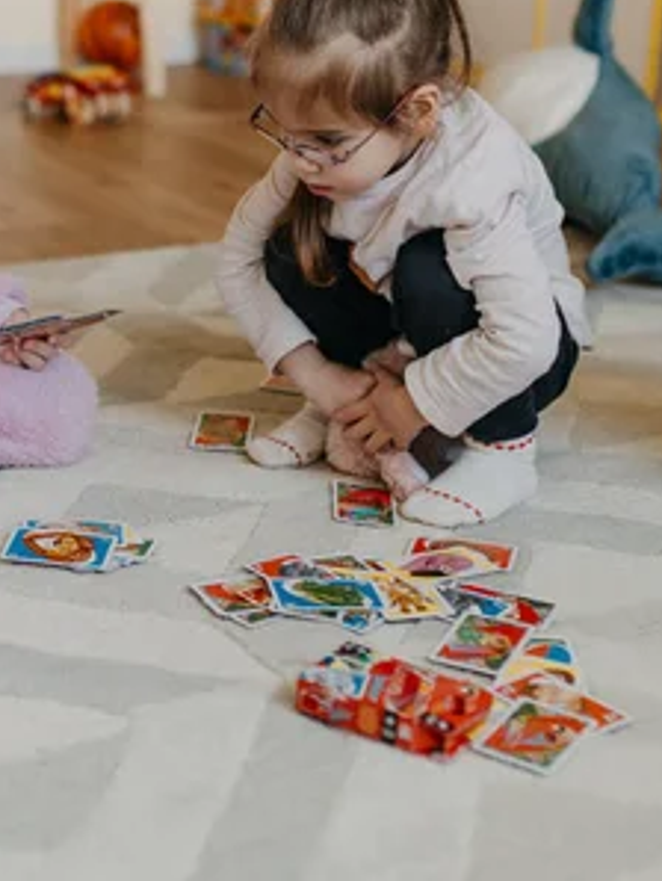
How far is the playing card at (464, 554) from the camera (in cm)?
148.0
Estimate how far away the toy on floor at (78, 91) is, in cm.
354.2
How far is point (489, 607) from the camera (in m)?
1.37
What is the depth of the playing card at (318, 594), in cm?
136.9
